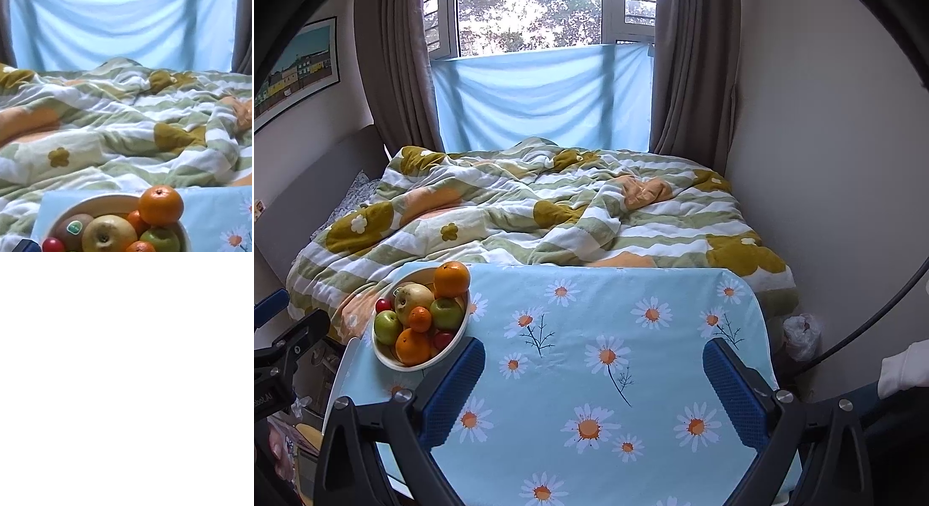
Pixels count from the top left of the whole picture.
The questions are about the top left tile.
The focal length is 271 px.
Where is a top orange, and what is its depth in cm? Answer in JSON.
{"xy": [161, 205], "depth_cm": 32.9}
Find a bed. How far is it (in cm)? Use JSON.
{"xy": [93, 126], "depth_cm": 90.6}
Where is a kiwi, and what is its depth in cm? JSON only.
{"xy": [70, 231], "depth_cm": 33.7}
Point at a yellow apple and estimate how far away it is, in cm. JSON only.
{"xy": [108, 240], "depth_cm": 30.4}
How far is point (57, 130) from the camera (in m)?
0.852
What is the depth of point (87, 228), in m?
0.317
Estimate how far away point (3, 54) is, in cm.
122.5
